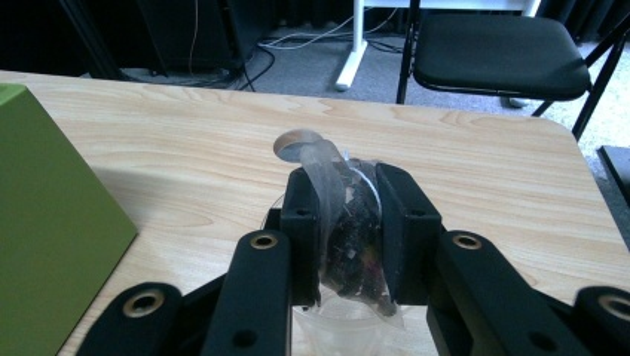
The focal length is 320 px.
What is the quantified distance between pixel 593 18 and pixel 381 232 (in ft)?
7.240

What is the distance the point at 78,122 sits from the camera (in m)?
0.368

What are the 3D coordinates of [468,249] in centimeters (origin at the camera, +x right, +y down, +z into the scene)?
(3.4, 1.6, 7.0)

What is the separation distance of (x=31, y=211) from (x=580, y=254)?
0.333 m

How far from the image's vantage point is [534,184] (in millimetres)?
260

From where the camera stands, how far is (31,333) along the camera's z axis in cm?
17.5

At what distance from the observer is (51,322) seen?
185mm

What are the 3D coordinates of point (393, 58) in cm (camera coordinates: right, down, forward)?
(41.7, -63.4, 169.2)

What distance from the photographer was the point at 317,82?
5.174 ft

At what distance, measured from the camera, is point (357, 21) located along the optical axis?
1.599m

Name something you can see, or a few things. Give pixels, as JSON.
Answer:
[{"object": "clear packet", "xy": [349, 239]}, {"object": "clear cup", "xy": [357, 328]}]

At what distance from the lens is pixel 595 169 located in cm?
106.8

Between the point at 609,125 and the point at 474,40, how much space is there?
0.829 m

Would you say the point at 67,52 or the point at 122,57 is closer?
the point at 67,52

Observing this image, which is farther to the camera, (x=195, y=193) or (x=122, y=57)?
(x=122, y=57)

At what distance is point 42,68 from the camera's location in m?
1.180

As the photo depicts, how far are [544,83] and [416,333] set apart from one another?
72.1 cm

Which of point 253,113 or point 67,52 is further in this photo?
point 67,52
